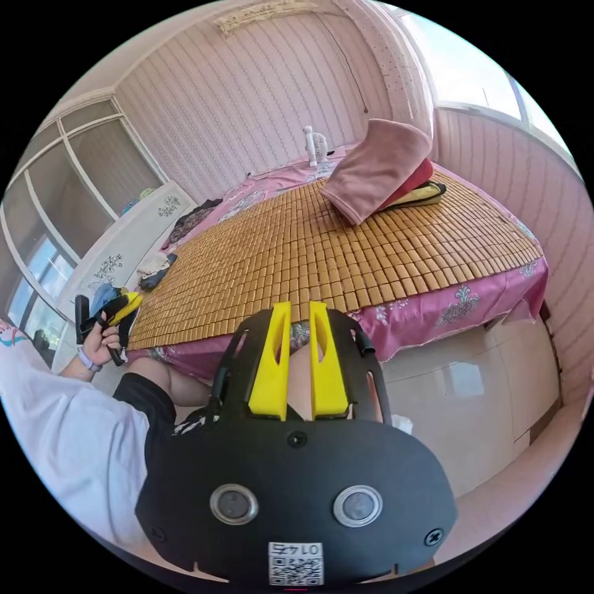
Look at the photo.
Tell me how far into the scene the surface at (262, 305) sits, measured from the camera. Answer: 0.383 m.
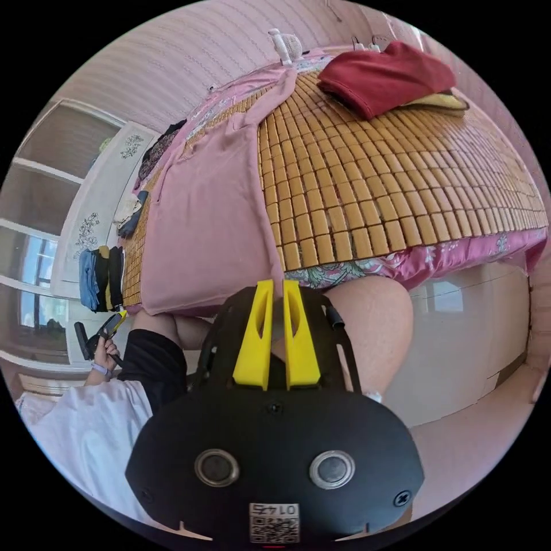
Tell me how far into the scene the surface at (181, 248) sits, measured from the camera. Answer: 0.332 m.
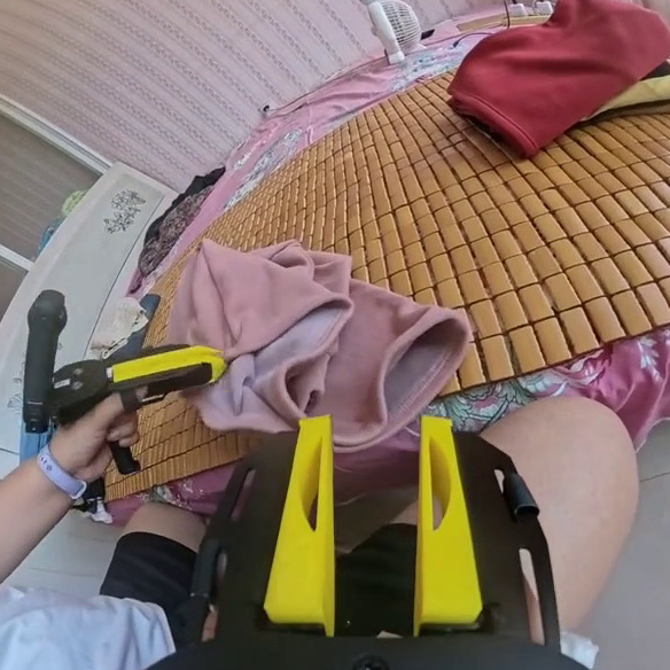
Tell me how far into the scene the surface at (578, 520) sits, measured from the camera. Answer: 0.115 m.
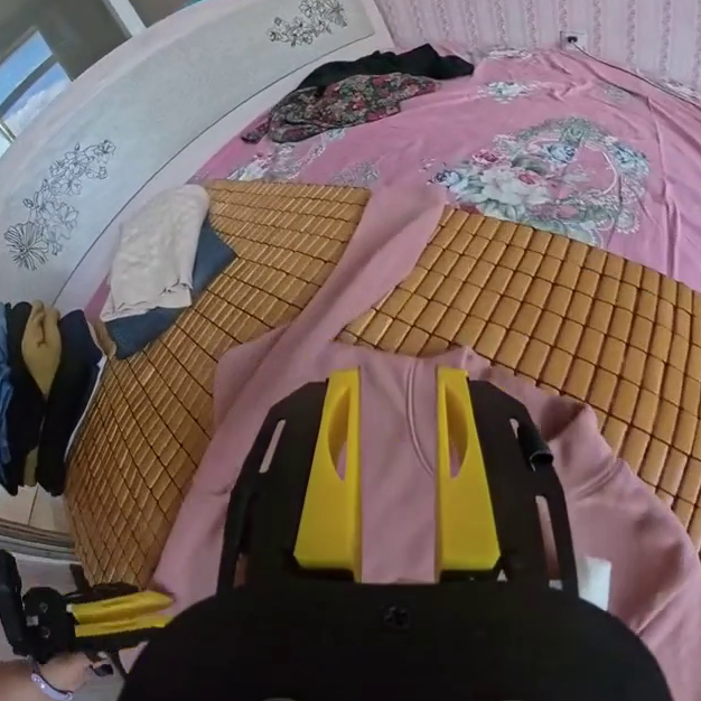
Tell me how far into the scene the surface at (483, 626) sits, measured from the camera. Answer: 0.036 m.
